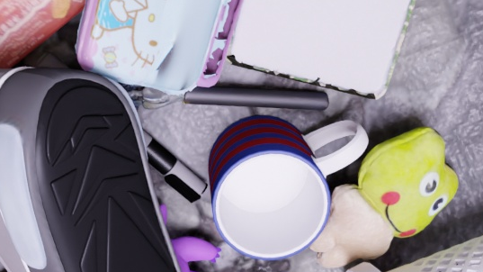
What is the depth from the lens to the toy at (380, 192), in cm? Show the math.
Opposite edges: (444, 140), (321, 264)
Actual span parallel to the image plane ≈ 12.1 cm
Span in the image = sqrt((444 - 321)^2 + (264 - 140)^2) = 175 px
Focal length ≈ 830 px
Distance from the camera = focal length * actual span / span in the image = 830 * 12.1 / 175 = 57.4 cm
